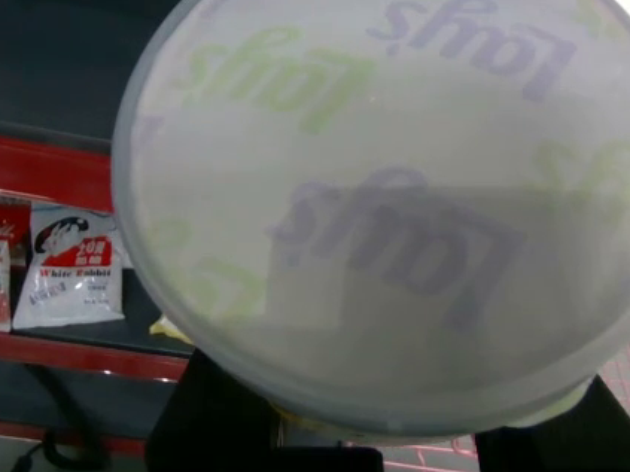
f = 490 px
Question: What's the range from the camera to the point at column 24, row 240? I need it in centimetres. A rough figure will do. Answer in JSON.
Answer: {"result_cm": 68}

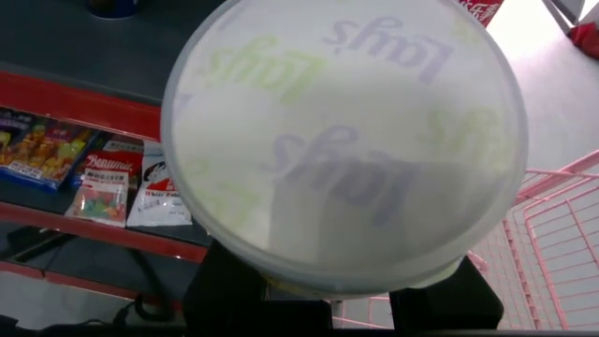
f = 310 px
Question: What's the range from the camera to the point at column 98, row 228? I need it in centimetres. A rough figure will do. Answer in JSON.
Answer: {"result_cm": 67}

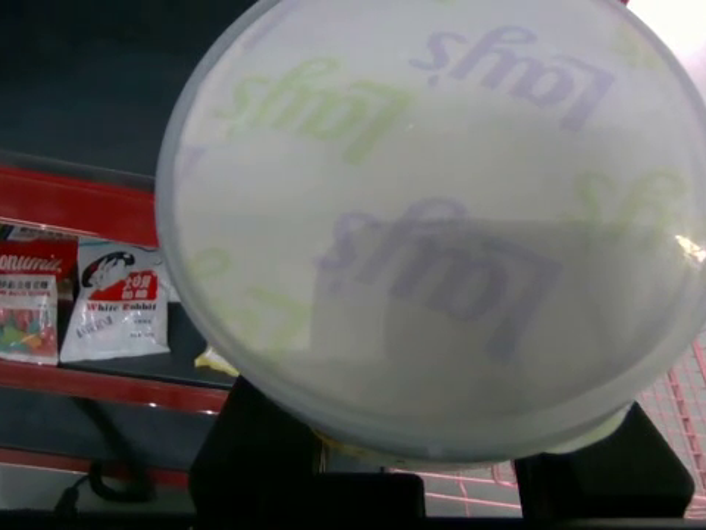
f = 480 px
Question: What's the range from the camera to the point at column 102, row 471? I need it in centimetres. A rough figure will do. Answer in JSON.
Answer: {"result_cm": 100}

